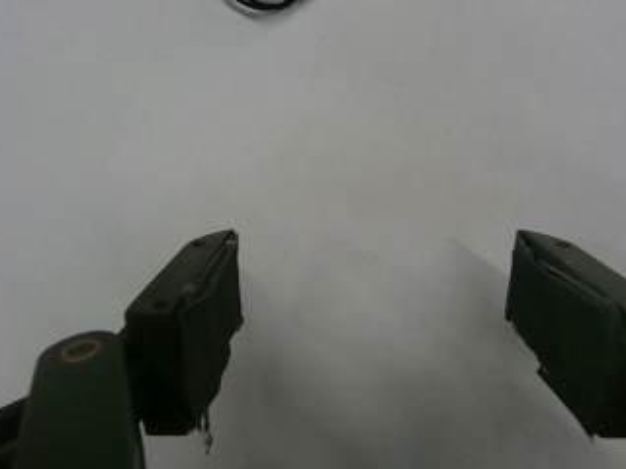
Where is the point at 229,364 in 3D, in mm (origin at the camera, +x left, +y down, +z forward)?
(24, 38, 127)

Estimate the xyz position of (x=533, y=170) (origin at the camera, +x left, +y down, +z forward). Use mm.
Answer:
(-67, -19, 125)

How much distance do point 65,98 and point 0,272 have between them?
0.06m

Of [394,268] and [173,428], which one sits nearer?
[173,428]

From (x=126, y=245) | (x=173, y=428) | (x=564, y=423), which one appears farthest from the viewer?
(x=126, y=245)

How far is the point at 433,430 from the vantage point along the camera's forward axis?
0.383 feet

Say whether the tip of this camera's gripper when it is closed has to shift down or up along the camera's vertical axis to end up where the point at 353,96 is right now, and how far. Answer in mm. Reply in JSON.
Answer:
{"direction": "up", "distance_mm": 53}

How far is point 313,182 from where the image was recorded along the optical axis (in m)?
0.13

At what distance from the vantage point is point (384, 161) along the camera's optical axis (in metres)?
0.13

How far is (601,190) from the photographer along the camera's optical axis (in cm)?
12.1

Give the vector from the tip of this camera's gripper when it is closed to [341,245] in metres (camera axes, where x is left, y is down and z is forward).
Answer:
(0.007, -0.005, 0.016)

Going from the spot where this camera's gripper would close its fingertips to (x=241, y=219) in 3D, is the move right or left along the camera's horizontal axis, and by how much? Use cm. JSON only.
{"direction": "left", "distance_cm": 3.7}

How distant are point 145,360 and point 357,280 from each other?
0.07 meters

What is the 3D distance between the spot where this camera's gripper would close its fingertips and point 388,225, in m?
0.02

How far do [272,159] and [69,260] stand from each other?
7.2 cm

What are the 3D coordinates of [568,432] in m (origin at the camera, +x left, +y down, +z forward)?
(-0.071, 0.055, 0.113)

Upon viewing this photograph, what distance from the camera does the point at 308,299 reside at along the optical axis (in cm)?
12.7

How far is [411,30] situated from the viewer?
0.14 m

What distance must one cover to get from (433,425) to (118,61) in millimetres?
156

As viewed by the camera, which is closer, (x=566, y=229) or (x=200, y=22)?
(x=566, y=229)

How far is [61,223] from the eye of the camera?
0.14 meters

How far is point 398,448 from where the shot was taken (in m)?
0.12

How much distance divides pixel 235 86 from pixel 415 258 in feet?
0.27

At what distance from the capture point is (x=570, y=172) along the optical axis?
0.403 ft

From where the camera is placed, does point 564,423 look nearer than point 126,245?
Yes

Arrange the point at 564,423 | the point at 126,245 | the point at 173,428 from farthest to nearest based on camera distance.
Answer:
the point at 126,245
the point at 564,423
the point at 173,428

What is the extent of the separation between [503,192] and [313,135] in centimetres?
6.1
